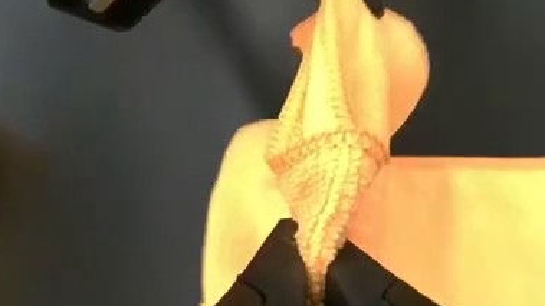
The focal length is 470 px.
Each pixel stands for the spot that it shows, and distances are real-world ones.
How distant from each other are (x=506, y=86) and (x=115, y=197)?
224mm

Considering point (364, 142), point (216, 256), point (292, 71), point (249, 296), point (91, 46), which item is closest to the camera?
point (249, 296)

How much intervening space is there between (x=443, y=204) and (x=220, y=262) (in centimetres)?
11.2

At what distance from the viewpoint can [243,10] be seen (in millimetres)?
312

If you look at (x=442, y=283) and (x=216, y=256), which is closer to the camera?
(x=442, y=283)

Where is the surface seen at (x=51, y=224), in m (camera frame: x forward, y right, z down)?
(0.277, -0.134, 0.044)

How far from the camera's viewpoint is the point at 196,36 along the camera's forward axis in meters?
0.313

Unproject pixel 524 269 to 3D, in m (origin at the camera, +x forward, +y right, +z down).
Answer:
(0.196, 0.106, 0.049)

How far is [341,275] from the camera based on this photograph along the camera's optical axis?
0.253 feet

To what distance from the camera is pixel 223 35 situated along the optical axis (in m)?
0.307

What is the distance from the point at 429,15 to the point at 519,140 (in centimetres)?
9.2

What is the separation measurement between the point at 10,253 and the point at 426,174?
0.798 feet

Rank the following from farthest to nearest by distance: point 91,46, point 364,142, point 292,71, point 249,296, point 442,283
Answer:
point 91,46 > point 292,71 > point 442,283 > point 364,142 > point 249,296

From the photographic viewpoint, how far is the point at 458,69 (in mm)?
252

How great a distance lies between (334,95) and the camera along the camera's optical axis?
0.112 metres

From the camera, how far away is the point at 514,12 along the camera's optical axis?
25.9cm

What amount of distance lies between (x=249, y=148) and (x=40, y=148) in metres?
0.149

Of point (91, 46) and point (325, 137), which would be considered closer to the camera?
point (325, 137)

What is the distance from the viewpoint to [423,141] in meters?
0.239

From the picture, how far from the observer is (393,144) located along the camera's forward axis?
0.242 meters

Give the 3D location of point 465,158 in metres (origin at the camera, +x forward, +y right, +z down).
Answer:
(0.228, 0.094, 0.003)

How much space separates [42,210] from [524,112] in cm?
27.7

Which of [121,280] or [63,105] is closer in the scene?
[121,280]
